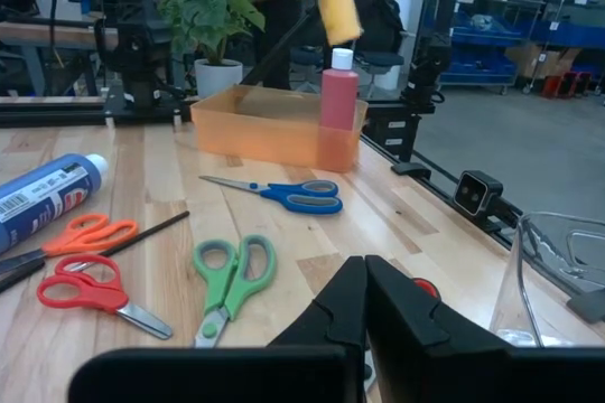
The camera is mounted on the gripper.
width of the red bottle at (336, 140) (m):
0.047
